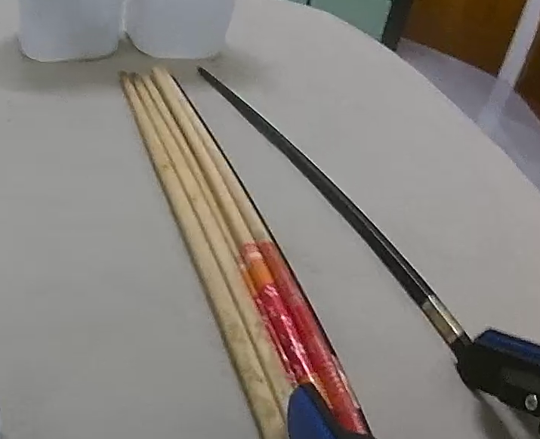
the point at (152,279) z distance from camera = 16.0 cm
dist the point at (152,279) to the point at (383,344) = 8.9 cm
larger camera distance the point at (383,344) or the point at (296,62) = the point at (296,62)
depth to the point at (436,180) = 26.9 cm
